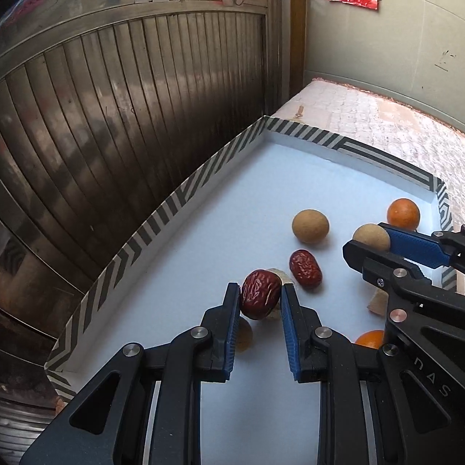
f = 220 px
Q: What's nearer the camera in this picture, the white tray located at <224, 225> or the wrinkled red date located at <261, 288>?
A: wrinkled red date
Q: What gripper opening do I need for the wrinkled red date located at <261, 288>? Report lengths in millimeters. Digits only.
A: 21
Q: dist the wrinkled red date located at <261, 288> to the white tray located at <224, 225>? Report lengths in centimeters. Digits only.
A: 8.7
